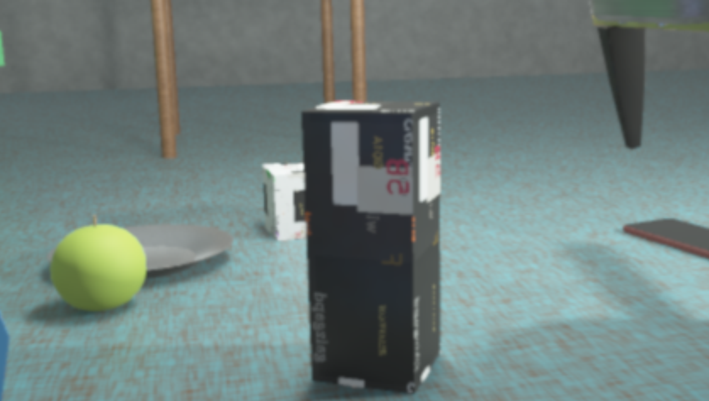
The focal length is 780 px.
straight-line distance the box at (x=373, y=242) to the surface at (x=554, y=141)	121.5 centimetres
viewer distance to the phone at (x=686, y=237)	82.4 centimetres
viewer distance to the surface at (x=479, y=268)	76.7 centimetres
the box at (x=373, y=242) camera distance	49.1 centimetres
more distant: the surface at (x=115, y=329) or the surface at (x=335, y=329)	The surface at (x=115, y=329)
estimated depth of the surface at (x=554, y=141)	162.6 centimetres
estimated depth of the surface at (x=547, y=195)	109.5 centimetres
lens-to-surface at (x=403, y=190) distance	47.7 centimetres
